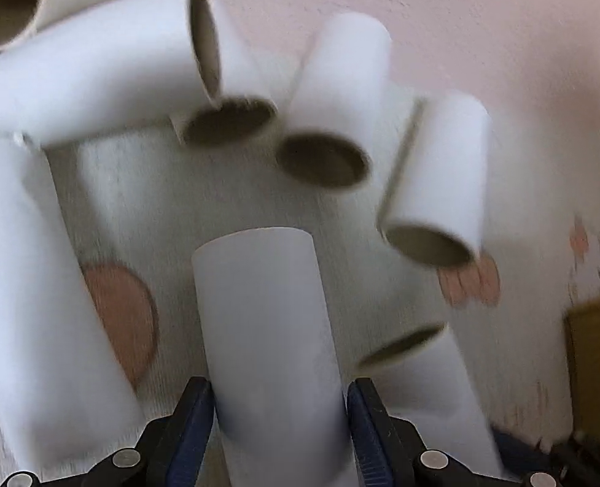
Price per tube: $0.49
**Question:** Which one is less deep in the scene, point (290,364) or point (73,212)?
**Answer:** point (290,364)

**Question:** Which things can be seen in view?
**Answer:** White tubes, dark gripper fingers, a pale patterned surface

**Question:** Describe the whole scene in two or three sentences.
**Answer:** Several white cardboard tubes lie scattered on a pale surface with pinkish printed shapes. Dark gripper fingers reach in from the bottom edge, on either side of one of the tubes. Part of a brownish-yellow object shows at the right edge.

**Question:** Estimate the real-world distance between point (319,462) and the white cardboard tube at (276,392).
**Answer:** 1.0 inches

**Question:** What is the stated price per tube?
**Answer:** The stated price is $0.49 per tube.

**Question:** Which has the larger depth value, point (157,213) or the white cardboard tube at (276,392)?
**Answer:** point (157,213)

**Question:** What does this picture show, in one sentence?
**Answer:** It shows a gripper's dark fingers around a white tube, with more white tubes lying on a pale patterned surface.

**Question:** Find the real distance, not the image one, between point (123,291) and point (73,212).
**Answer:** 1.6 inches

